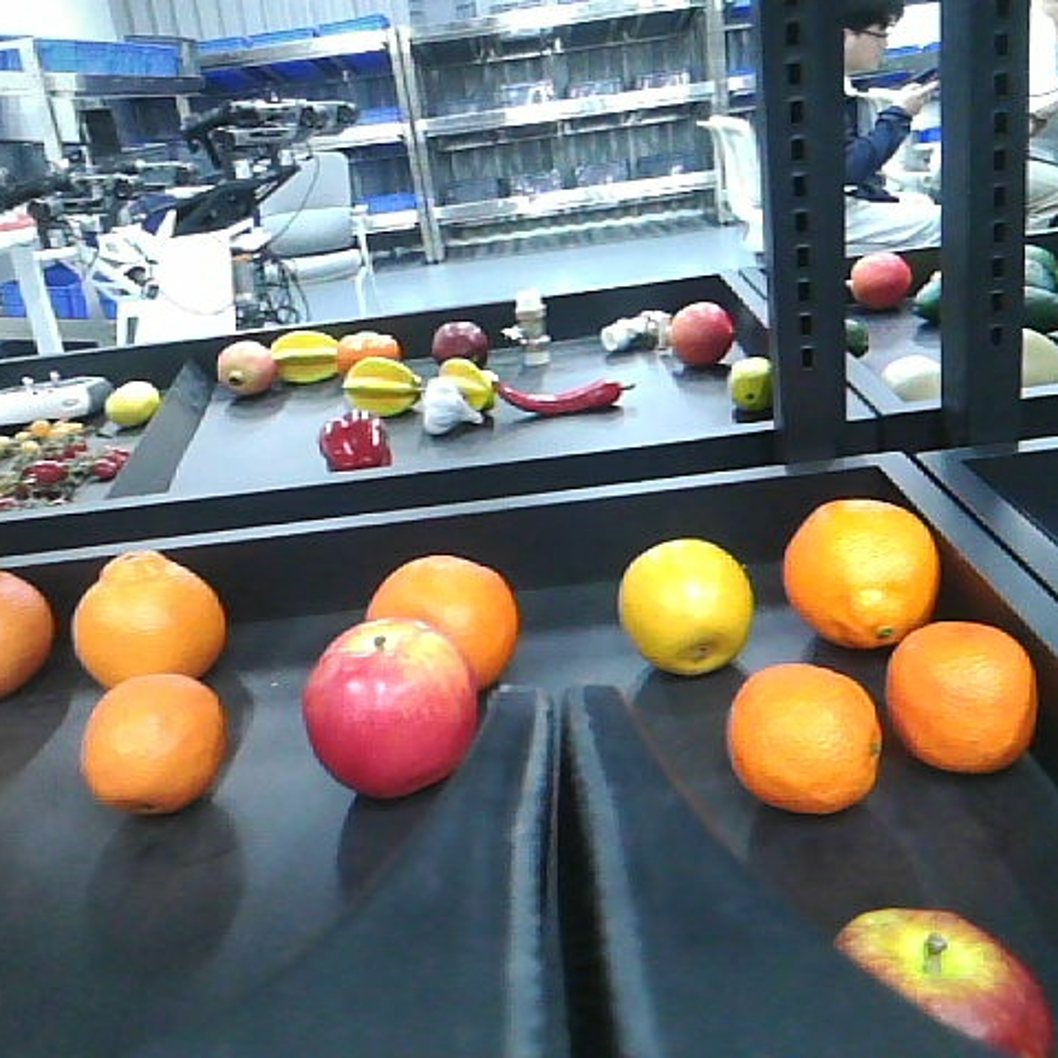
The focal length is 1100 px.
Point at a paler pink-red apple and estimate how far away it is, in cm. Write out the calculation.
Position in the image: (389, 695)
Endpoints: (390, 620), (390, 796)
Size in pixels = 796 - 620 = 176 px
Physical size ~ 9.9 cm
Distance = focal length * physical size / size in pixels = 1100 * 9.9 / 176 = 61.9 cm
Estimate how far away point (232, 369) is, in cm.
150.7
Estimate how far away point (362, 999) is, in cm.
6.4
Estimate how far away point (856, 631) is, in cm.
67.4
